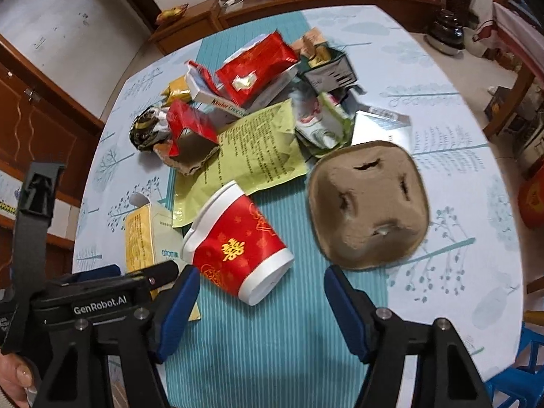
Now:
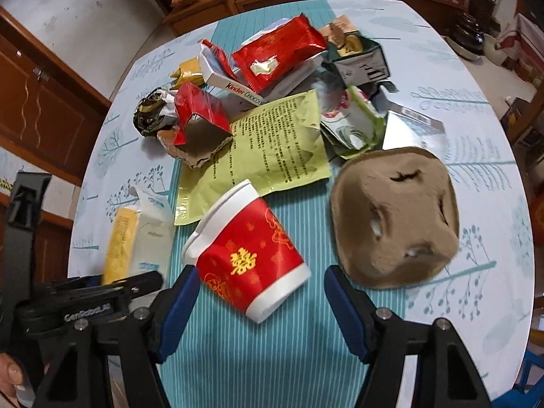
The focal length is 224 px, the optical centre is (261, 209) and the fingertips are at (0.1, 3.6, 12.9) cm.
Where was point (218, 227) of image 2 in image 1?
[210, 222]
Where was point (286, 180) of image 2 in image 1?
[267, 180]
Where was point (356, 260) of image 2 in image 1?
[335, 245]
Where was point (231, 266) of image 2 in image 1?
[223, 254]
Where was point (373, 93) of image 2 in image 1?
[343, 97]
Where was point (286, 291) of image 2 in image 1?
[271, 271]
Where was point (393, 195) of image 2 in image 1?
[357, 181]
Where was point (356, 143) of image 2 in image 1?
[329, 143]
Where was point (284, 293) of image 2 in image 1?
[269, 273]
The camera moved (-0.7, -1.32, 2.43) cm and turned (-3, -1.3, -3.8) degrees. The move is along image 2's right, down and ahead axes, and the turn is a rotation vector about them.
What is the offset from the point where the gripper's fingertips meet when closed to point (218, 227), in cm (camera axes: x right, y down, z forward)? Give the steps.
Match in image 1: (210, 222)
Lens distortion: small
Corrected for the turn = (210, 222) rotated by (3, 1.3, 3.8) degrees = (215, 207)
Shift in y = 207 - 227 = -20 px
Pixels from centre = 207 - 209 = -2 px
Depth = (focal length * move down - pixels from centre * move ahead) / shift = (224 * (-1.32) - (-2) * 2.43) / (-20) = (-295.68 - (-4.86)) / (-20) = -290.82 / (-20) = 14.5 cm
Right of the camera = (x - centre x) * depth / focal length = (218 - 261) * 14.5 / 224 = -2.8 cm
Down from the camera = (y - centre y) * depth / focal length = (227 - 209) * 14.5 / 224 = 1.2 cm
Offset = (right, down, depth) - fingertips = (-2.8, 1.2, 14.5) - (0.1, 3.6, 12.9) = (-2.9, -2.4, 1.6) cm
Would closing now pinch that exact spot? no
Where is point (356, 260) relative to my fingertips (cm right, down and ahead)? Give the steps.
Match in image 1: (335, 245)
Lens distortion: too large to triangulate
Depth by eye: about 14.0 cm
Right of the camera: about 6.4 cm
Down from the camera: about 3.5 cm
Offset = (right, down, depth) - fingertips = (6.4, 3.5, 14.0) - (0.1, 3.6, 12.9) = (6.3, -0.1, 1.1) cm
Would closing now pinch that exact spot? no
